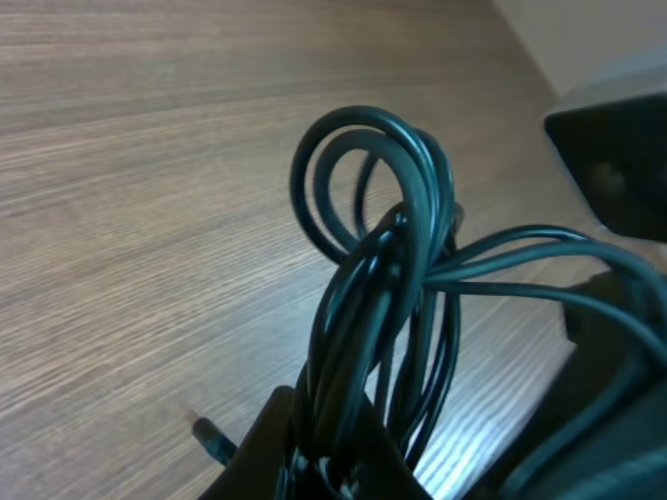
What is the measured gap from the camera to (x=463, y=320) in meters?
0.420

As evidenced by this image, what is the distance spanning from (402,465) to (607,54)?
822mm

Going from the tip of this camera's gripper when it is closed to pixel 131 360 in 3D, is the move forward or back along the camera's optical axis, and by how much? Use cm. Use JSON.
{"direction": "forward", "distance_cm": 15.9}

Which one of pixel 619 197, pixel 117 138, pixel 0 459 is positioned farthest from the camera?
pixel 117 138

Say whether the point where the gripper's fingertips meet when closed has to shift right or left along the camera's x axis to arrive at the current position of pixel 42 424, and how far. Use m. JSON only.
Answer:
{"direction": "left", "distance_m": 0.143}

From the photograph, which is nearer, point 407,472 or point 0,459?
point 407,472

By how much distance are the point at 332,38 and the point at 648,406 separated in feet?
1.547

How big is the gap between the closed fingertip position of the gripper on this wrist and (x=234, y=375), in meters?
0.202

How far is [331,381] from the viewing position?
0.084m

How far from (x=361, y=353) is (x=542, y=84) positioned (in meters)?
0.802

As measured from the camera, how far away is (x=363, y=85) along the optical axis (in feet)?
1.569

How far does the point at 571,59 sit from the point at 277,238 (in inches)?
25.56

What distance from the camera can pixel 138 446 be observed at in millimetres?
239

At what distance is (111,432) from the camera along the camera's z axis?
0.771 feet

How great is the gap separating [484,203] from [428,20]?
285mm

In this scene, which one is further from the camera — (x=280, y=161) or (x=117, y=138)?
(x=280, y=161)

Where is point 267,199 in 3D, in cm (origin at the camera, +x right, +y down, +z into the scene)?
(-5.2, -4.0, 35.2)

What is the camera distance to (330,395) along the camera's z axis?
8.2cm

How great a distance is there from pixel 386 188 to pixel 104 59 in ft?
0.853

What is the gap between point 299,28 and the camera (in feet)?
1.501

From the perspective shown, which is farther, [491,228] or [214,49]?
[491,228]

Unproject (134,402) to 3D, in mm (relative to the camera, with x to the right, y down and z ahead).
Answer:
(-111, 85, 246)

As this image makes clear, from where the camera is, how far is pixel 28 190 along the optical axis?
25.9 cm

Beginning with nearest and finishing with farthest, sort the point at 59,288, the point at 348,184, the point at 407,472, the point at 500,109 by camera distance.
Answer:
the point at 407,472, the point at 59,288, the point at 348,184, the point at 500,109

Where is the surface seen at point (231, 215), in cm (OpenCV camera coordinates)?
(-7.5, -2.5, 32.8)

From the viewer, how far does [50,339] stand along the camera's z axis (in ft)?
0.774

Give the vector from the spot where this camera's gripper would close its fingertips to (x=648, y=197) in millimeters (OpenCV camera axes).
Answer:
(79, -46, 14)
